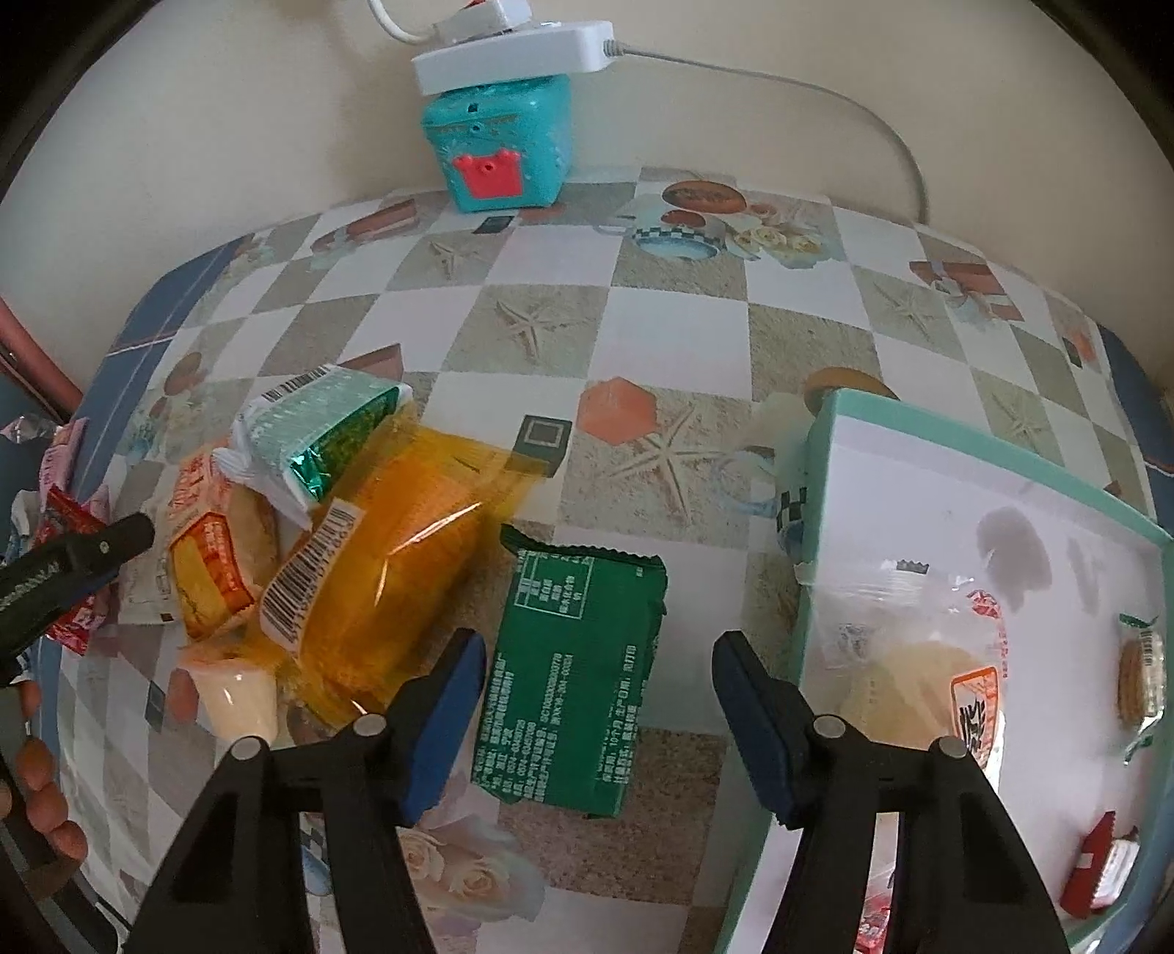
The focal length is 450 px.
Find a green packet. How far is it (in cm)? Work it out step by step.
Location: (585, 610)
Opposite edges: (493, 662), (646, 683)
Span in pixels = √((646 - 493)² + (683 - 662)²) = 154 px
True span ≈ 4.0 cm
Depth = focal length × true span / span in pixels = 450 × 4.0 / 154 = 11.7 cm
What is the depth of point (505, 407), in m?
0.175
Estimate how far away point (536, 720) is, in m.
0.107
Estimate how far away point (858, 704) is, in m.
0.095
